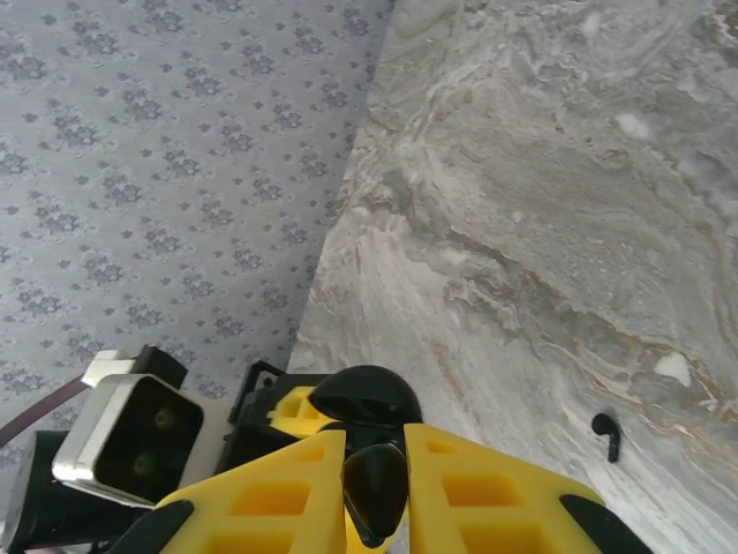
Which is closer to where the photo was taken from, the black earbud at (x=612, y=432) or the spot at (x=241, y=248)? black earbud at (x=612, y=432)
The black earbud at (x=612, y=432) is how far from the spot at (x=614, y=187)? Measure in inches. 7.0
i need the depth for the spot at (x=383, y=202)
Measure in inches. 23.7
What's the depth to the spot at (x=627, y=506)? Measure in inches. 11.5
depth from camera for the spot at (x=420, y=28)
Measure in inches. 23.7
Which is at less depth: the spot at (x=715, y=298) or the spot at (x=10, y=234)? spot at (x=715, y=298)
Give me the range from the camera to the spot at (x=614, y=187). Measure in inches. 13.4
